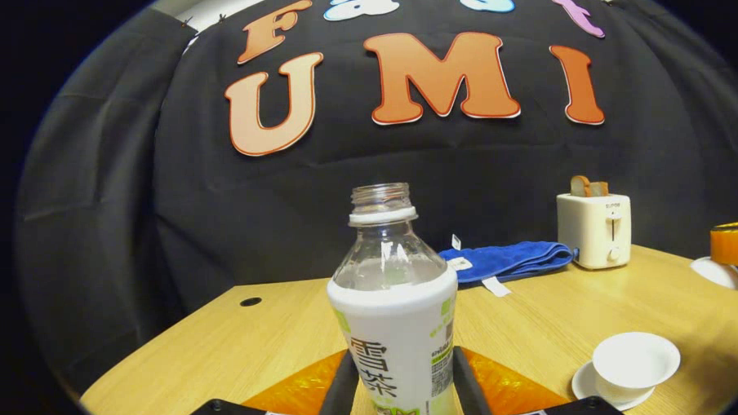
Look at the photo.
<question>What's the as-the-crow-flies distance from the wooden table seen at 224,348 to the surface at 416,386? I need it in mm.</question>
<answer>394 mm.</answer>
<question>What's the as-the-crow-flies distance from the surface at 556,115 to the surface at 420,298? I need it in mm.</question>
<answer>714 mm.</answer>
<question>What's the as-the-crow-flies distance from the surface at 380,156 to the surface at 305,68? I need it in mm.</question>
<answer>368 mm.</answer>
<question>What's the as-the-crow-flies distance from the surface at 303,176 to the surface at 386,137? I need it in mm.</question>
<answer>225 mm.</answer>
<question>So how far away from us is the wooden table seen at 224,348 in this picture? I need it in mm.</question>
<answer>326 mm.</answer>
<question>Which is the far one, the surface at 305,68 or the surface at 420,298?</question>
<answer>The surface at 305,68.</answer>
